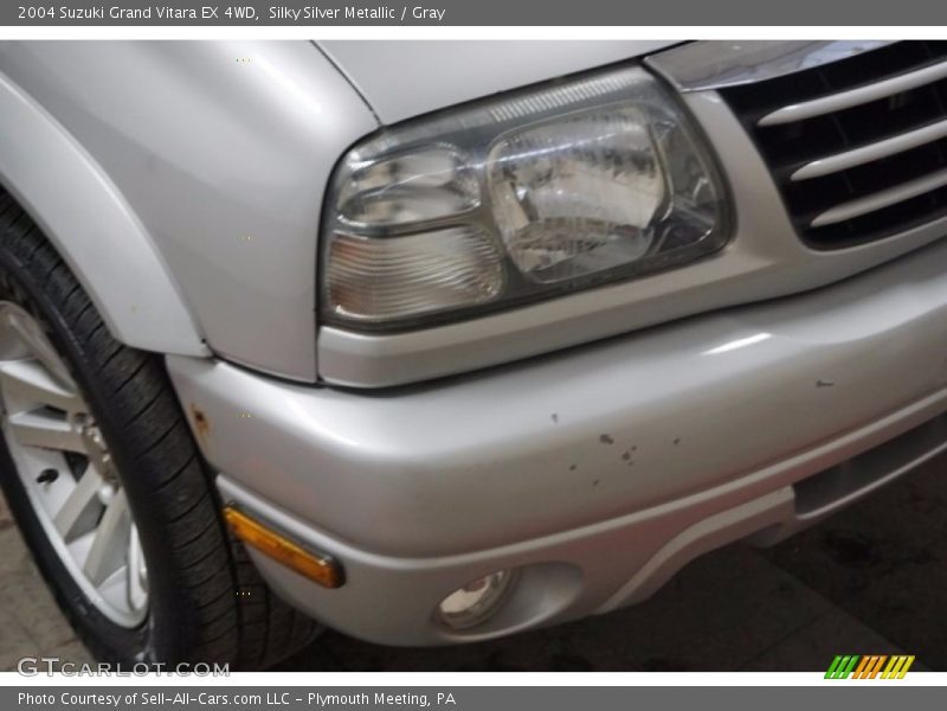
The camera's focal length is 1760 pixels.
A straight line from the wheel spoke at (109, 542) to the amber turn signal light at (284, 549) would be 1.4 ft long.
